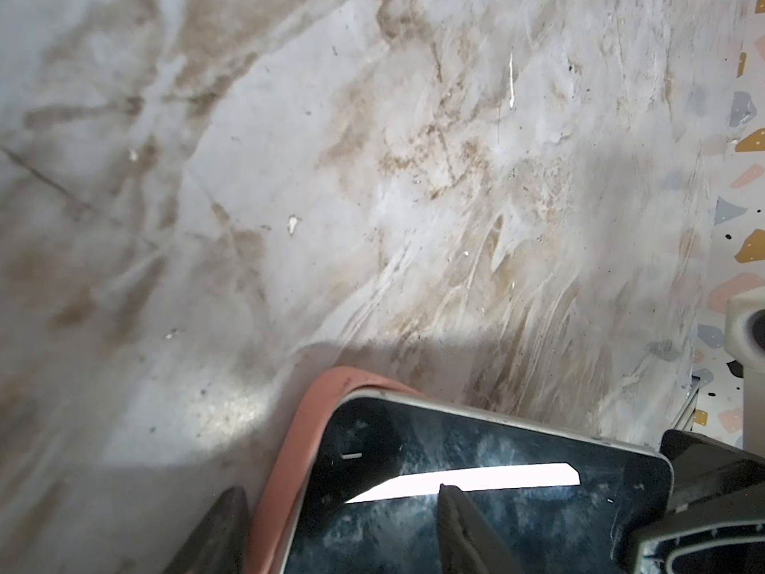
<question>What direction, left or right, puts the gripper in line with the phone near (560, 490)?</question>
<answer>Pretty sure it's right.</answer>
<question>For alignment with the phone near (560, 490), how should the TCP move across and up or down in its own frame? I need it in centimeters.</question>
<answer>The gripper should go 7 centimeters right and 3 centimeters down.</answer>
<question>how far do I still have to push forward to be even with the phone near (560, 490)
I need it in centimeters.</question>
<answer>It's 3 centimeters.</answer>
